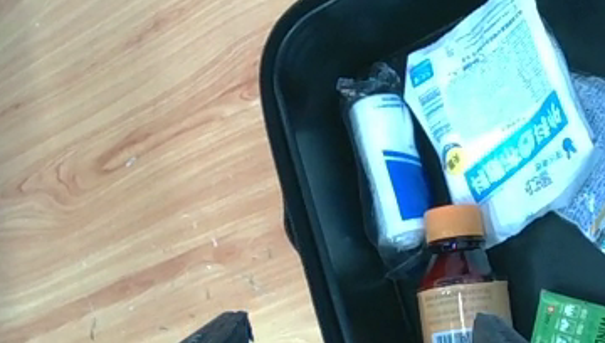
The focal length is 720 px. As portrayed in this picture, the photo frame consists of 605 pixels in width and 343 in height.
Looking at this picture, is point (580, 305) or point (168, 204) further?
point (168, 204)

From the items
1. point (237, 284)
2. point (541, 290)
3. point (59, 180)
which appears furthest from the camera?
point (59, 180)

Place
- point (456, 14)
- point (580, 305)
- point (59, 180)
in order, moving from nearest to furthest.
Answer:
1. point (580, 305)
2. point (456, 14)
3. point (59, 180)

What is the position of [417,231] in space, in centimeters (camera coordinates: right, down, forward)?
(5.9, 3.1, 36.3)

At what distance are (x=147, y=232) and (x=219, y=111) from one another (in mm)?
96

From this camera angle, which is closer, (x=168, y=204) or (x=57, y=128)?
(x=168, y=204)

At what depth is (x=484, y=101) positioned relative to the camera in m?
0.353

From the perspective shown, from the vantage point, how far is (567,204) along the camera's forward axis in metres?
0.338

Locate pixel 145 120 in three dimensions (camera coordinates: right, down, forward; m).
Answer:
(-0.108, -0.034, 0.528)

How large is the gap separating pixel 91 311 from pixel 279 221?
0.533 feet

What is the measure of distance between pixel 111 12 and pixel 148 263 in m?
0.195

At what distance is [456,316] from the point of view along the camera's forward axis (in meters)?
0.326

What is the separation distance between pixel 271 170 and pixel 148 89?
0.126 metres

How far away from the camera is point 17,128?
59.7 centimetres

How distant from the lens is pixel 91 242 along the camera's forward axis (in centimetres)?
53.1

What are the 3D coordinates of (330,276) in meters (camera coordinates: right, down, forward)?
(0.013, 0.049, 0.331)

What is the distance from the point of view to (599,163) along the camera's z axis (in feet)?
1.088

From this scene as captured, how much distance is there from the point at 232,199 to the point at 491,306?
20.3 cm

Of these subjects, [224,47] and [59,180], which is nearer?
[224,47]

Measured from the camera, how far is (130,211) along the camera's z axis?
518mm

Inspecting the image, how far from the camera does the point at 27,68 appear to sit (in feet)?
1.985

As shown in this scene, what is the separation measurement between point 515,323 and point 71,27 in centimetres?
41.1

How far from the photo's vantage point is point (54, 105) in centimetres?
58.0
